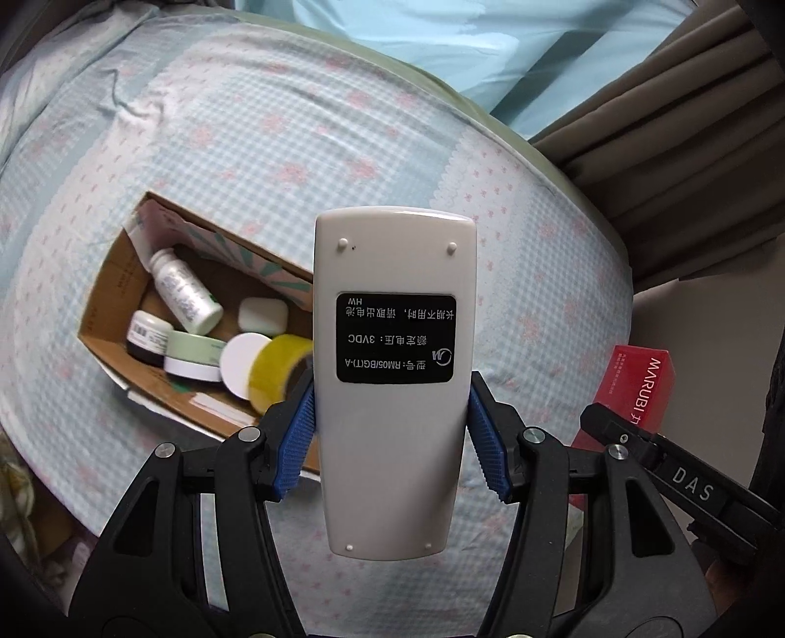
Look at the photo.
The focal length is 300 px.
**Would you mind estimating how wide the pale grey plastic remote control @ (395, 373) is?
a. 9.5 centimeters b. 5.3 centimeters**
b. 5.3 centimeters

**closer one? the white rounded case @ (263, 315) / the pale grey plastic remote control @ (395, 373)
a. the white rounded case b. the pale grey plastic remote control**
b. the pale grey plastic remote control

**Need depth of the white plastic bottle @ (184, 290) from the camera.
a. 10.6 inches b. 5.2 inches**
a. 10.6 inches

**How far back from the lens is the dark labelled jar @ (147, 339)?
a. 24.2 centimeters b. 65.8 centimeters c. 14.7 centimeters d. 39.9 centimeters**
a. 24.2 centimeters

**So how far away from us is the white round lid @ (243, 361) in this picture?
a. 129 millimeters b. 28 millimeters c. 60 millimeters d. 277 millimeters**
d. 277 millimeters

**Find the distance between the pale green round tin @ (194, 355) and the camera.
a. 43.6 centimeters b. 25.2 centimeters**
b. 25.2 centimeters

